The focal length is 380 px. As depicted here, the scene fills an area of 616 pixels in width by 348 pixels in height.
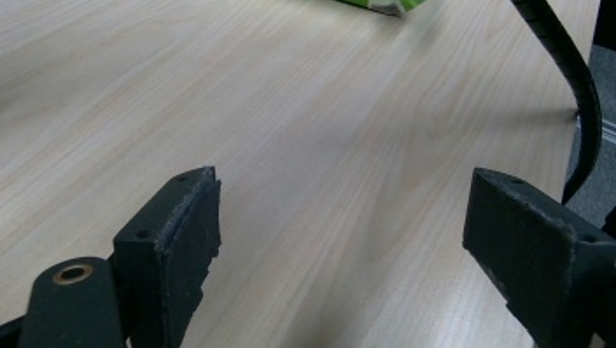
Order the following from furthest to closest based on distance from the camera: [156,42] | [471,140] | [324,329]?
1. [156,42]
2. [471,140]
3. [324,329]

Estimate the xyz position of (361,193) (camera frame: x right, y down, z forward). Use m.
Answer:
(0.025, 0.009, 0.178)

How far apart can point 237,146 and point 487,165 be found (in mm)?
128

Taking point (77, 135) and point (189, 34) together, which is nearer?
point (77, 135)

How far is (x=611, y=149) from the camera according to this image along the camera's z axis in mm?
1073

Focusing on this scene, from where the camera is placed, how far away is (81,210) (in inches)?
6.28

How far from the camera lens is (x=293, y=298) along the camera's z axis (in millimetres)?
147

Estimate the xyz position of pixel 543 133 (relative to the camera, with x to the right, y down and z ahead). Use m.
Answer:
(0.133, -0.023, 0.212)

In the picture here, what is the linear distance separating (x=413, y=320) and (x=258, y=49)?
17.2 cm

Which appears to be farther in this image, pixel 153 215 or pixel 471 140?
pixel 471 140

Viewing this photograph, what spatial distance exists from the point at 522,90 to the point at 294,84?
5.56 inches

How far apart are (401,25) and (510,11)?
0.312 feet

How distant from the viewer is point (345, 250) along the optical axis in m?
0.160

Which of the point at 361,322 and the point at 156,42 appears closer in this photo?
the point at 361,322

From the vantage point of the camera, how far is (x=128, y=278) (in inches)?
2.70

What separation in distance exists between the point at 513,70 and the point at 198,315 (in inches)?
9.20

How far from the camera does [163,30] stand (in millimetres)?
232

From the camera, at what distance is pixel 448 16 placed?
27.2 cm

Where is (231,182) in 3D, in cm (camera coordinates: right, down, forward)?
(-3.5, 0.4, 17.5)

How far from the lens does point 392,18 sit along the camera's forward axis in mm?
263

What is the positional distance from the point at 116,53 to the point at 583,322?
23.8 cm

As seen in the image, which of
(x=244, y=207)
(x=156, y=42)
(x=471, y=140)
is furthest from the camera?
(x=156, y=42)

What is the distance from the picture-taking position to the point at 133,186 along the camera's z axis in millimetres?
169
